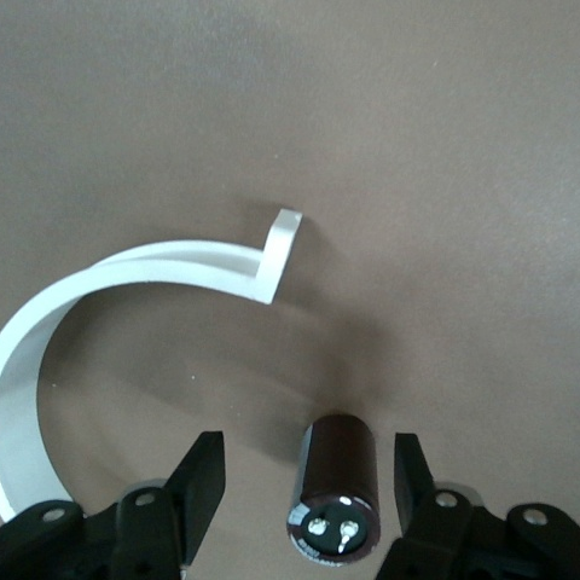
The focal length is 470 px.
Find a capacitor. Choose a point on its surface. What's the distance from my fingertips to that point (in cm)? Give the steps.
Where the fingertips would meet: pixel (307, 472), depth ≈ 16.4 cm
Capacitor: pixel (336, 489), depth ≈ 13.9 cm
Forward = object depth - fingertip depth = 13.9 - 16.4 = -2.5 cm
Right of the fingertips ≈ 1.0 cm
Down from the fingertips ≈ -0.4 cm
Total distance = sqrt(forward^2 + right^2 + down^2) = sqrt((-2.5)^2 + 1.0^2 + (-0.4)^2) = 2.7 cm
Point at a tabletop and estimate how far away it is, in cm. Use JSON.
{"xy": [527, 181], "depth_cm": 15.1}
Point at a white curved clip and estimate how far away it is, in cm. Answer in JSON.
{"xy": [44, 317], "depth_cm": 14.8}
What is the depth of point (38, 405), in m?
0.18
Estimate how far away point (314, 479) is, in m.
0.14
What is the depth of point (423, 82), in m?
0.14
